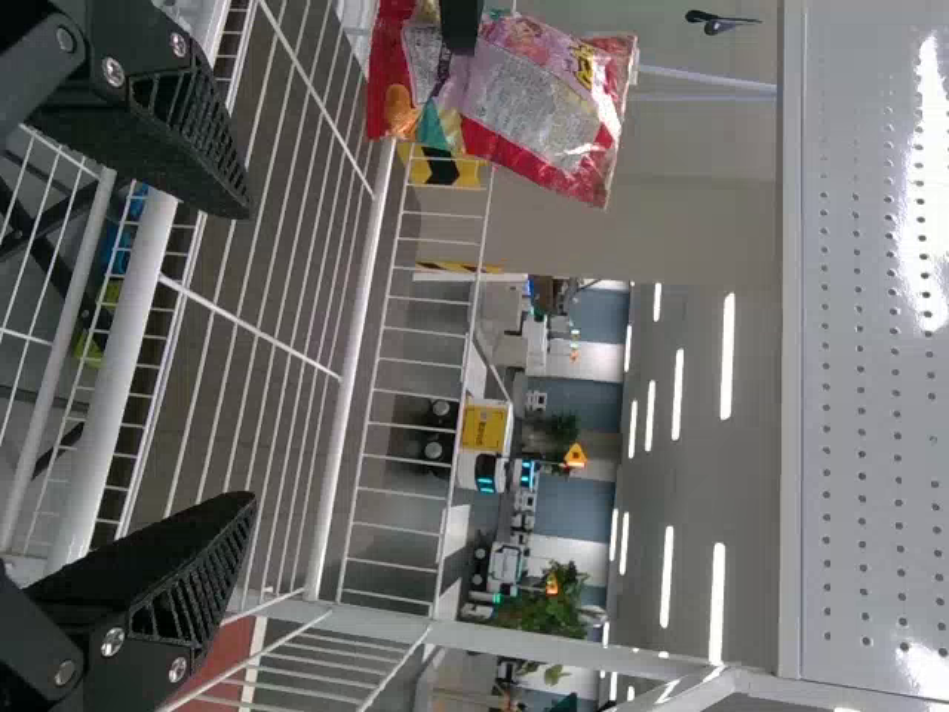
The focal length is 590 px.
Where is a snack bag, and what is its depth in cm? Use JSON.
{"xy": [536, 104], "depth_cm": 45.4}
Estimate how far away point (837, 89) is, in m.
0.496
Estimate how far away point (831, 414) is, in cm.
43.7
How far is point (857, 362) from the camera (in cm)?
44.4
